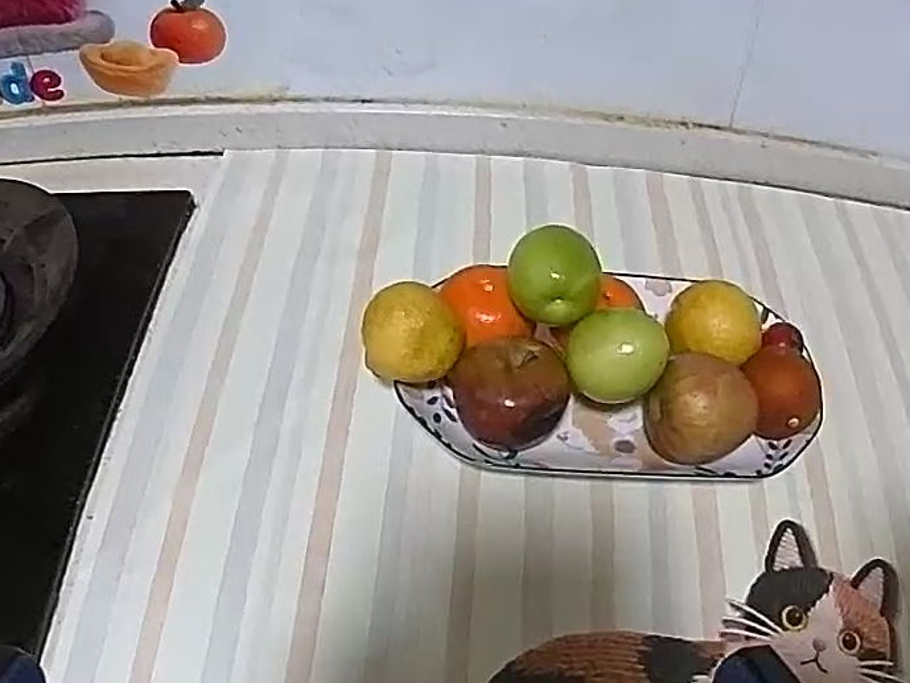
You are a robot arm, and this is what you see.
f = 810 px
**Turn this photo 90° to the right: does the brown pear end up above or below the dark red apple? Return JSON.**
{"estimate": "below"}

**From the camera's view, which of the two is not the rightmost: the dark red apple or the brown pear? Return JSON.**
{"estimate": "the dark red apple"}

